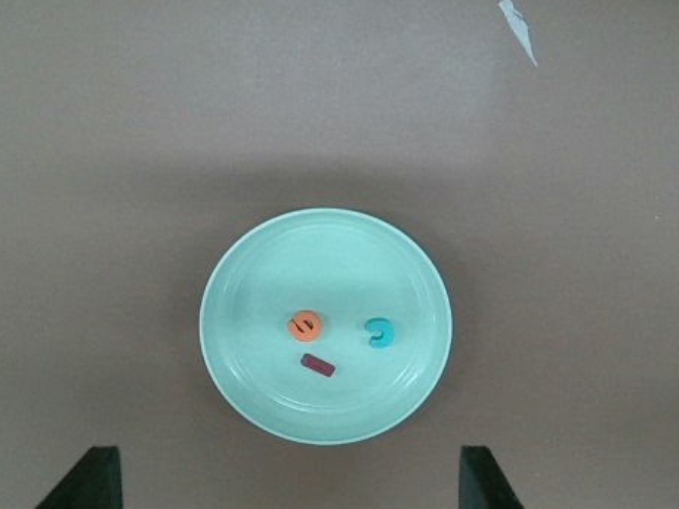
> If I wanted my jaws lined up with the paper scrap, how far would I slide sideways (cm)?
right: 14.6
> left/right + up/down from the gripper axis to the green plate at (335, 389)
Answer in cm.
right: 1.5, then down: 9.1
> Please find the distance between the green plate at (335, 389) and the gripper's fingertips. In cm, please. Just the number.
32.7
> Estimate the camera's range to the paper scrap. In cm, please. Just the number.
42.2
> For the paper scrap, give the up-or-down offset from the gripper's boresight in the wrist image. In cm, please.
up: 20.7
